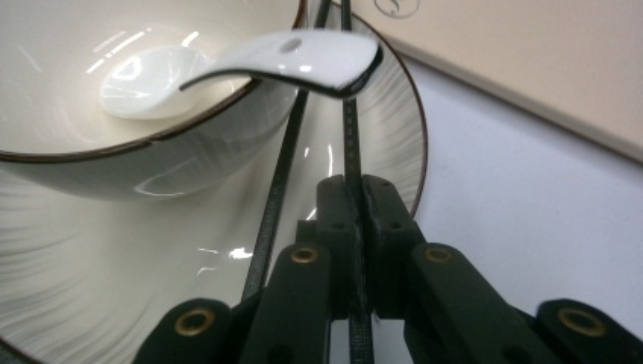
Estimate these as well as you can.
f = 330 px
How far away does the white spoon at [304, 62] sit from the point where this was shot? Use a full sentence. From where the picture was taken, the white spoon at [304, 62] is about 0.070 meters away.
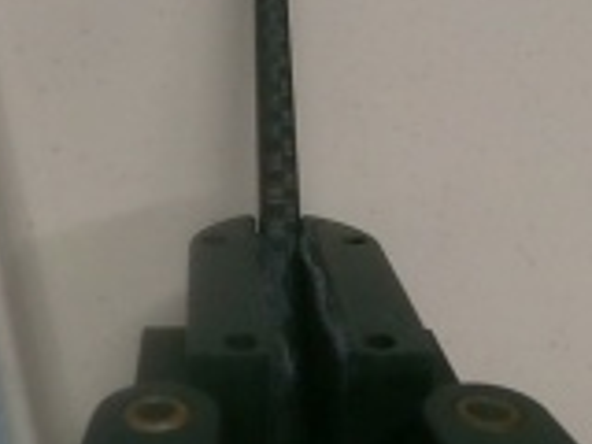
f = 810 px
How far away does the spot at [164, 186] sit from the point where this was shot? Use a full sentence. From where the picture was taken, the spot at [164, 186] is about 0.119 meters away.
